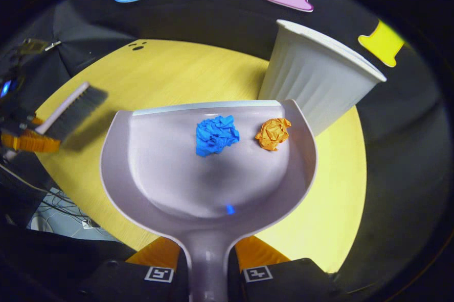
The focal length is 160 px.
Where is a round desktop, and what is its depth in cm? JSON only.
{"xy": [175, 75], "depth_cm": 32.6}
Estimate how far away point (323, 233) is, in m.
0.18
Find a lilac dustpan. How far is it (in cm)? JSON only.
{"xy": [165, 172], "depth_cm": 16.4}
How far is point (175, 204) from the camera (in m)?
0.15
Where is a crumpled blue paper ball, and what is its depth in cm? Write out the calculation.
Position in the image: (216, 135)
Opposite edges: (196, 140), (236, 129)
Size in pixels = √((236 - 196)² + (140 - 129)²) = 41 px
Physical size ≈ 4.4 cm
Depth = focal length · physical size / size in pixels = 160 · 4.4 / 41 = 17.2 cm
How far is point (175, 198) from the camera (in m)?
0.15
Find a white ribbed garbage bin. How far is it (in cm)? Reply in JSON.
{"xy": [318, 83], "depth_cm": 14.6}
